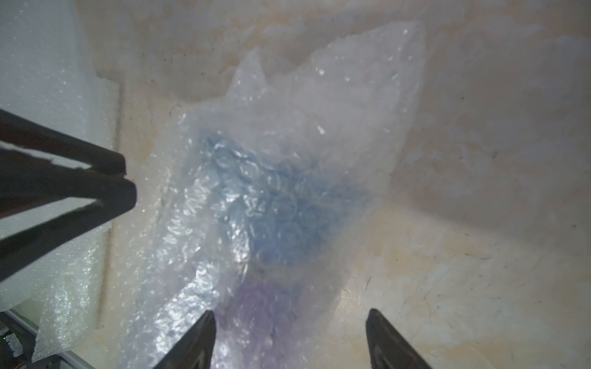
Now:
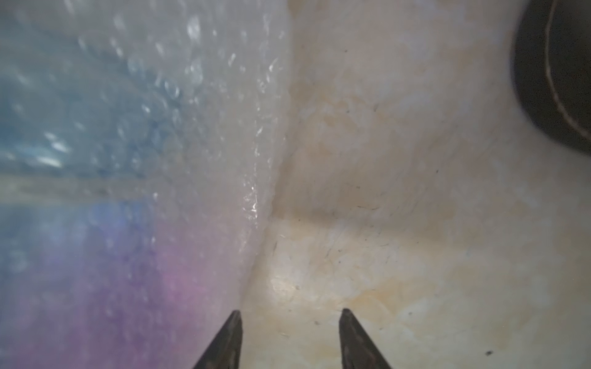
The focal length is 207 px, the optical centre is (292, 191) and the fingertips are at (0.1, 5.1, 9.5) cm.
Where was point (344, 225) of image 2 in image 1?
[447, 271]
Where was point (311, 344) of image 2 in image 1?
out of view
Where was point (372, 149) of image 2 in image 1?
[488, 197]
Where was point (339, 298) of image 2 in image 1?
[435, 344]
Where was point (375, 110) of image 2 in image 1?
[494, 156]
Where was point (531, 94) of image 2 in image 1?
out of view
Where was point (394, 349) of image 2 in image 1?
out of view
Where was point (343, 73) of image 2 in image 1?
[458, 119]
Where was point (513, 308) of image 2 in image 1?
out of view
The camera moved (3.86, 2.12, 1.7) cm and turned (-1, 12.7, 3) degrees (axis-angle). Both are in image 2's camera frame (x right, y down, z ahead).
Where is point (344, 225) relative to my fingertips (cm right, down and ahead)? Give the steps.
In image 1: (447, 271)
Lens distortion: small
With the camera's turn undone = (447, 271) rotated by (1, -12.7, -3) degrees = (387, 251)
Disparity in x = 387 − 344 = 43 px
Pixels from centre = 387 − 292 = 95 px
Depth = (focal length × move right − pixels from centre × move ahead) ÷ disparity = (207 × 3.86 − 95 × 1.7) ÷ 43 = (799.02 − 161.5) ÷ 43 = 637.52 ÷ 43 = 14.8 cm
Right of the camera ≈ 3.7 cm
Down from the camera ≈ 2.2 cm
From the fingertips = (right, down, depth) − fingertips = (3.7, 2.2, 14.8) − (0.1, 5.1, 9.5) = (3.6, -2.9, 5.3) cm
Between the fingers? no
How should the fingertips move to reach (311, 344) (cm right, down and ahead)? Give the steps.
In image 1: out of view, so can't triangulate
Depth ≈ 16.4 cm
Right of the camera ≈ 1.5 cm
Down from the camera ≈ 11.3 cm
From the fingertips = (right, down, depth) − fingertips = (1.5, 11.3, 16.4) − (0.1, 5.1, 9.5) = (1.4, 6.2, 6.9) cm
Between the fingers? no
